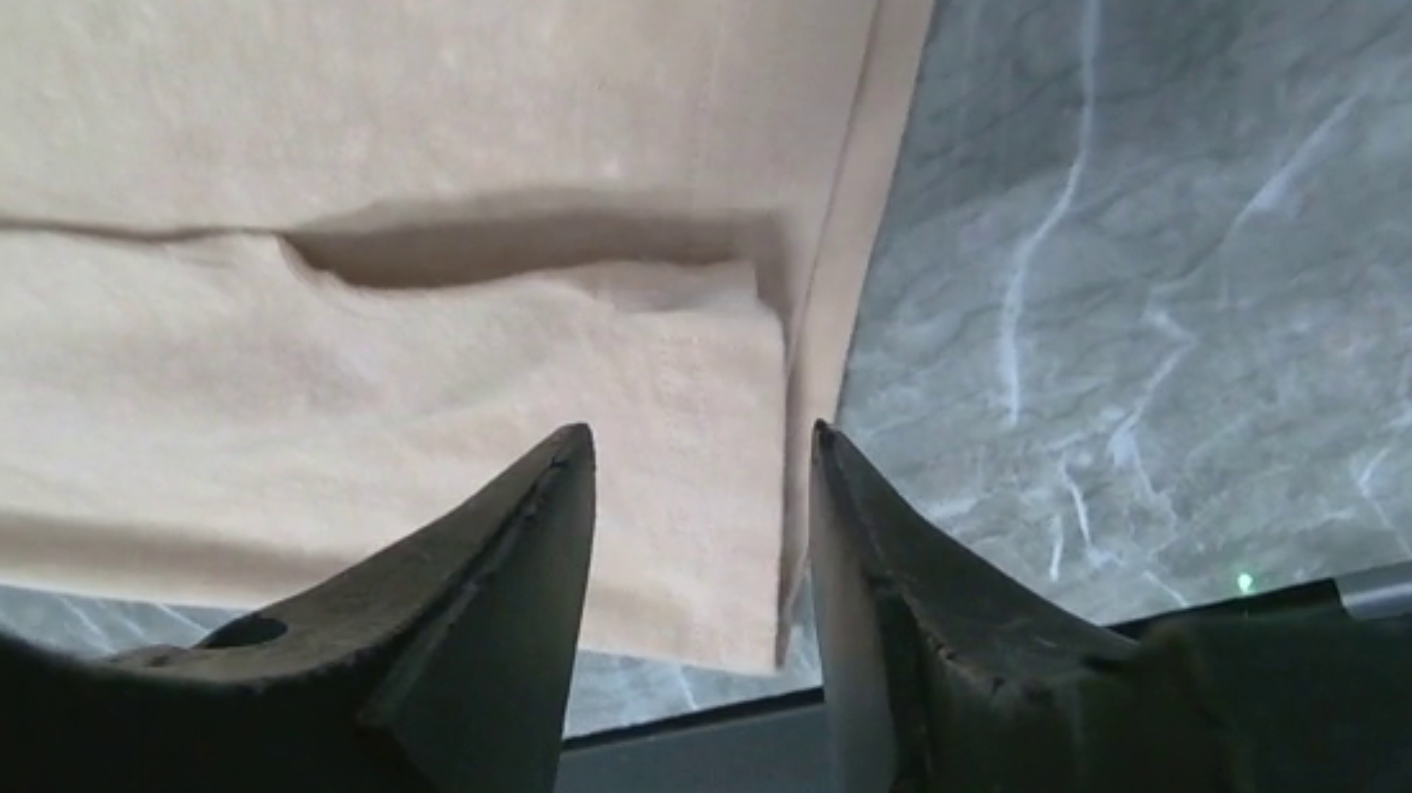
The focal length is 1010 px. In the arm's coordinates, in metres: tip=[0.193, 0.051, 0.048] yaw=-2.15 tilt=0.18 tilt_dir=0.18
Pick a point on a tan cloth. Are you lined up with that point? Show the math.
Tan cloth: pixel (471, 3)
Where the gripper would land: (731, 291)
Error right in the picture ≈ -0.040 m
Error up in the picture ≈ 0.049 m
Picture right, in the arm's axes = (cos(yaw), sin(yaw)) = (cos(-2.15), sin(-2.15)) = (-0.547, -0.837)
Picture up, in the arm's axes = (-sin(yaw), cos(yaw)) = (0.837, -0.547)
Move = error right · picture right + error up · picture up = -0.040 · (-0.547, -0.837) + 0.049 · (0.837, -0.547) = (0.063, 0.007) m
New position = tip + move = (0.193, 0.051) + (0.063, 0.007) = (0.256, 0.058) m
Length of the move = √(0.063² + 0.007²) = 0.063 m
Lined up (within 0.02 m)? 0.063 ≥ 0.02, so no
